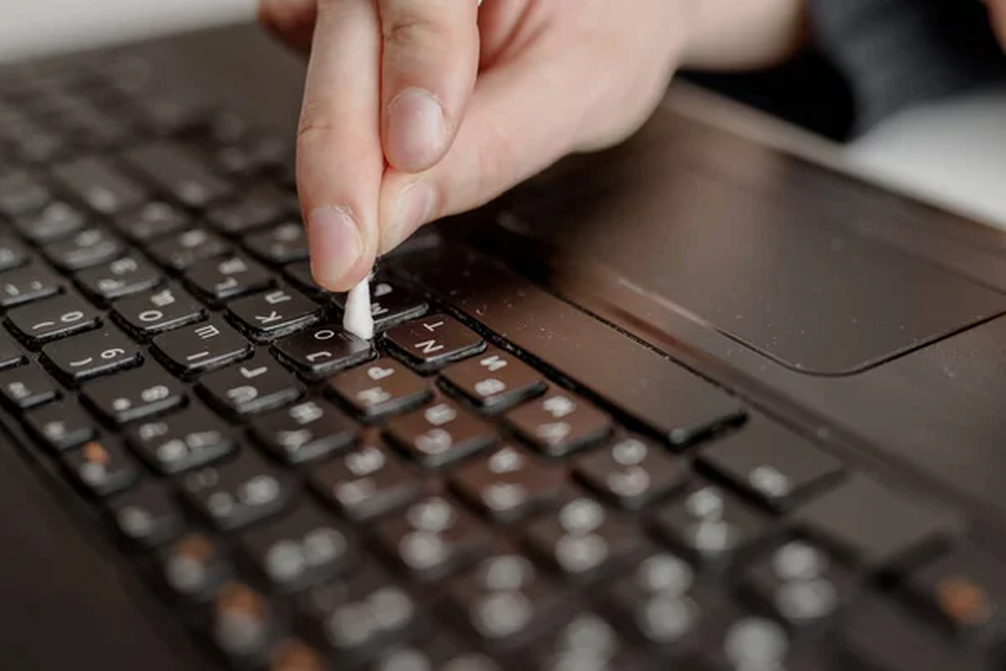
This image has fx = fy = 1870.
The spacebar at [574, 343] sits 28.7 centimetres from the camera.
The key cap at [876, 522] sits 24.3 centimetres from the camera.
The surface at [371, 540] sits 24.2 centimetres from the camera.
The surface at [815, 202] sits 33.7 centimetres from the camera.
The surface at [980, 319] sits 29.6 centimetres from the camera.
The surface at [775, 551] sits 23.9 centimetres from the camera.
